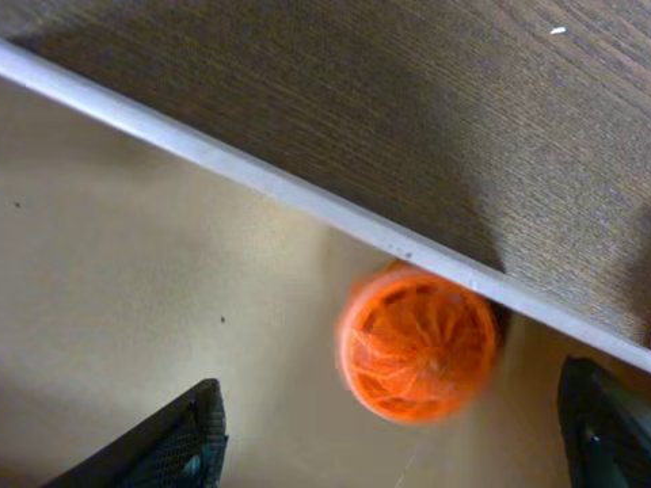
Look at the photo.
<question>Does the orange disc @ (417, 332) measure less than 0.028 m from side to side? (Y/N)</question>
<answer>N.</answer>
